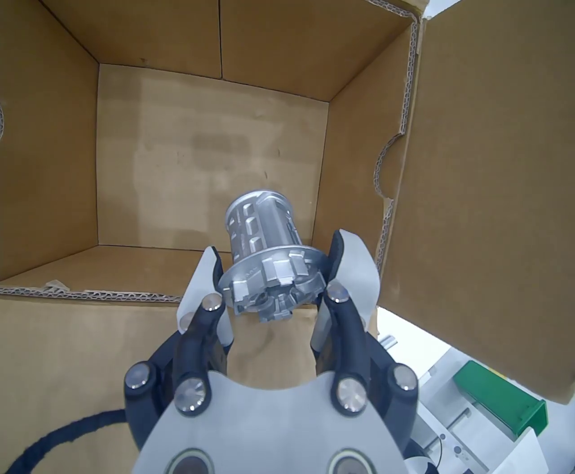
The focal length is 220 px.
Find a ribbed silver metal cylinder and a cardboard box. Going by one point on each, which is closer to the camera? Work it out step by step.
Ribbed silver metal cylinder: at (274, 274), depth ≈ 9.7 cm
Cardboard box: at (430, 140), depth ≈ 15.9 cm
Comparison: 9.7 < 15.9
Answer: ribbed silver metal cylinder
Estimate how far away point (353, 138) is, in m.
0.241
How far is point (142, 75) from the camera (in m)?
0.246
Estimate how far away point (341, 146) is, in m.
0.265
